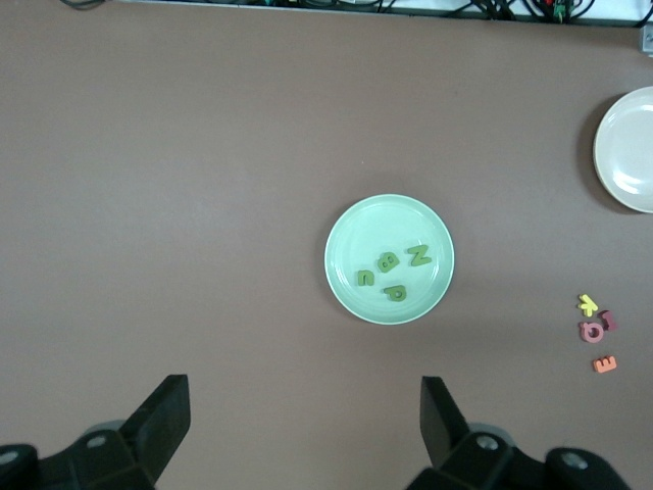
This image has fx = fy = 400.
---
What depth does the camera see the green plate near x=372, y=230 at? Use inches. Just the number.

24.6

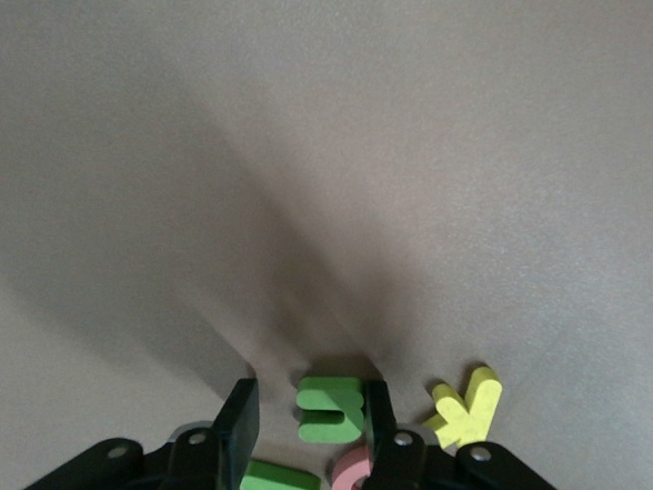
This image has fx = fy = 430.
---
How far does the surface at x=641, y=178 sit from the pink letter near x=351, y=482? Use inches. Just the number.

5.6

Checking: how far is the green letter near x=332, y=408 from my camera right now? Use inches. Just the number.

6.0

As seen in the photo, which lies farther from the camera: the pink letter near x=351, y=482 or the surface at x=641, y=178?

pink letter near x=351, y=482

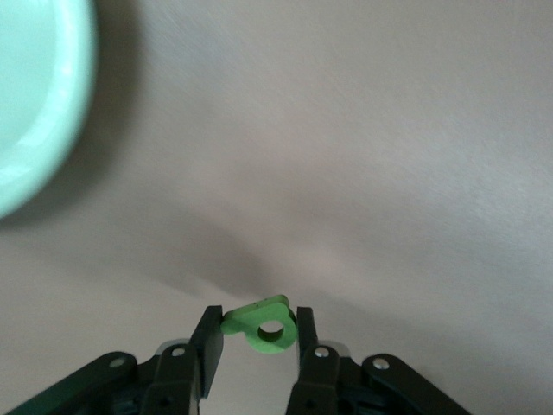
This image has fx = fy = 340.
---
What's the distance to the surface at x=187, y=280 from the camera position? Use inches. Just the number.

7.5

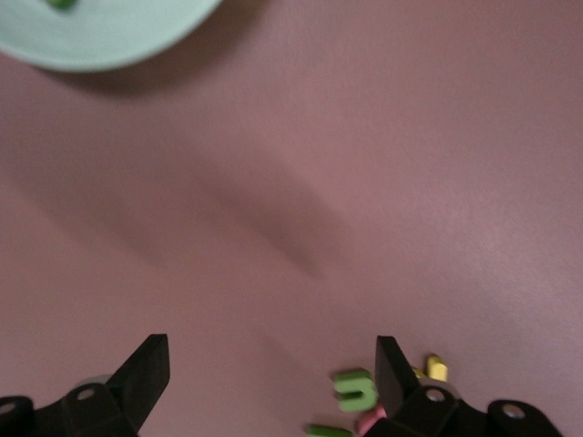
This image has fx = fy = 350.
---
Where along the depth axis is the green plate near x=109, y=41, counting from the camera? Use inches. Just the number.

7.1

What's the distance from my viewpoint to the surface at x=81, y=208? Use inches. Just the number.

8.6

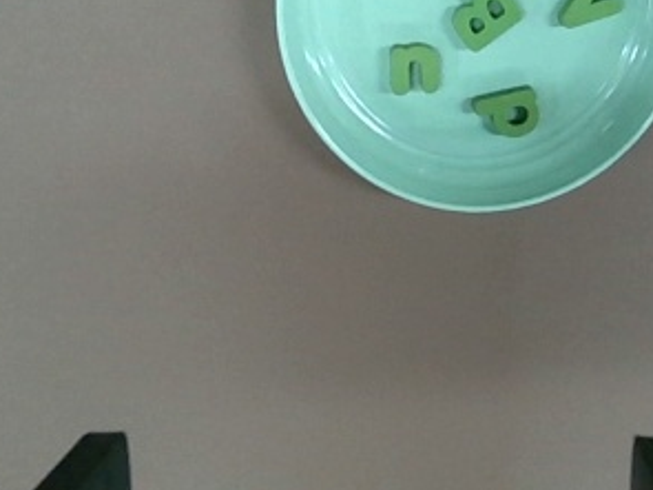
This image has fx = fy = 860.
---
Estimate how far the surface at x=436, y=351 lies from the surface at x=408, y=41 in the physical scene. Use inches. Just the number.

7.1

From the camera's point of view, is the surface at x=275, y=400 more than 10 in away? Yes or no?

Yes.

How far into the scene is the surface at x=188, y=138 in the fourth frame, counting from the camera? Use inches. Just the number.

8.0

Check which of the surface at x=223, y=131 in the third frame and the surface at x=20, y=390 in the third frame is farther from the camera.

surface at x=20, y=390 in the third frame

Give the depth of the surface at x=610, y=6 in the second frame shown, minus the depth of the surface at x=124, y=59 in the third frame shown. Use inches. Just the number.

-1.8

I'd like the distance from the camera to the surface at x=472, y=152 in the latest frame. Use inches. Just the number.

17.1

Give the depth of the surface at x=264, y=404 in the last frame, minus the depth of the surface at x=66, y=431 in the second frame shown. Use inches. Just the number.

12.9

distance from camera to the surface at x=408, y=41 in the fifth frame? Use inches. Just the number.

16.1

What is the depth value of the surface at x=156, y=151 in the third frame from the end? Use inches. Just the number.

6.8

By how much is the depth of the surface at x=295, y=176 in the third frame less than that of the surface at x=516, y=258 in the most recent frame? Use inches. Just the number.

11.6

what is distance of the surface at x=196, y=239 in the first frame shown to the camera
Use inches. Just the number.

24.4

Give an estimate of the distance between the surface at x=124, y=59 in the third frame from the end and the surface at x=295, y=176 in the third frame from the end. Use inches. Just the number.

4.0

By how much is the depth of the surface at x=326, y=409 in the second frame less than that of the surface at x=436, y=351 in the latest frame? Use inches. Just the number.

13.0

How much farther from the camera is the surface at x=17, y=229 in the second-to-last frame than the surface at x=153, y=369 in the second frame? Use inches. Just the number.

2.6

